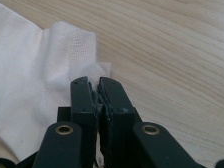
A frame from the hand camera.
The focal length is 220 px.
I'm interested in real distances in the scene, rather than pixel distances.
1. How far do you reckon point (x=108, y=82) is from point (x=154, y=69)? Round it. Reply in plain English.
The distance separating point (x=108, y=82) and point (x=154, y=69) is roughly 0.08 metres.
2. How far do you reckon point (x=18, y=5) is from point (x=215, y=64)? Round it. Reply in plain English.
The distance separating point (x=18, y=5) and point (x=215, y=64) is roughly 0.18 metres.
3. How far do you reckon point (x=54, y=122) is from point (x=213, y=97)? Round it. Reply in plain English.
The distance separating point (x=54, y=122) and point (x=213, y=97) is roughly 0.11 metres.
4. is the camera less than 0.13 metres away from point (x=54, y=122)
yes
5. Camera-to-point (x=213, y=97) range? Round it. Reply in plain English.
From the lens, point (x=213, y=97) is about 0.16 metres away.
6. Depth of point (x=18, y=5) from the viewer? Round it. Reply in plain English.
Measured from the camera, point (x=18, y=5) is 0.21 metres away.
